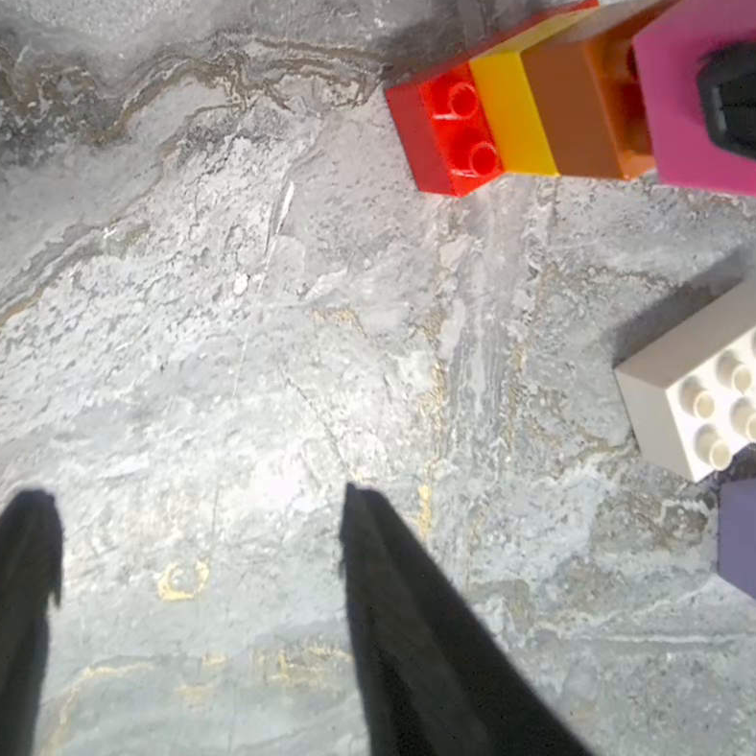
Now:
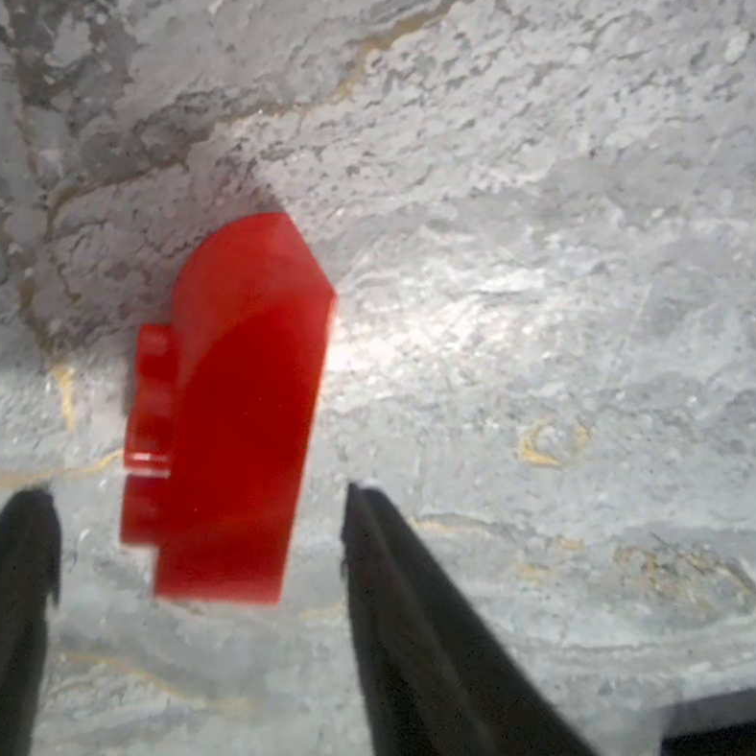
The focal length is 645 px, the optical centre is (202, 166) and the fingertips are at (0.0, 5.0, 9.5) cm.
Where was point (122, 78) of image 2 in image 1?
out of view
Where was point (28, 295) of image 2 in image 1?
out of view
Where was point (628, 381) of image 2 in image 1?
[228, 521]
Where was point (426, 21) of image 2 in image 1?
[27, 303]
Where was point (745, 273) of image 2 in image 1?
[289, 428]
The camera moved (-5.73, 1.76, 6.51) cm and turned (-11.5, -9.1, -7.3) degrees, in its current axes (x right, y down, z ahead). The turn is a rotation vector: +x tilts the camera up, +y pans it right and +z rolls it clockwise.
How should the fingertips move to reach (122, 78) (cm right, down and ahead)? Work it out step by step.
Match in image 1: out of view, so can't triangulate
Depth: about 10.7 cm
Right of the camera = (x - centre x) * depth / focal length = (122 - 202) * 10.7 / 645 = -1.3 cm
Down from the camera = (y - centre y) * depth / focal length = (78 - 166) * 10.7 / 645 = -1.5 cm
From the fingertips = (right, down, depth) - fingertips = (-1.3, -1.5, 10.7) - (0.0, 5.0, 9.5) = (-1.3, -6.5, 1.2) cm
Would the fingertips close on that exact spot? no
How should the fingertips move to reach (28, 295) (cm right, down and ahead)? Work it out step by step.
Match in image 1: out of view, so can't triangulate
Depth: about 11.4 cm
Right of the camera: about -3.1 cm
Down from the camera: about 2.1 cm
From the fingertips = (right, down, depth) - fingertips = (-3.1, 2.1, 11.4) - (0.0, 5.0, 9.5) = (-3.1, -2.9, 1.9) cm
Would the fingertips close on that exact spot? no
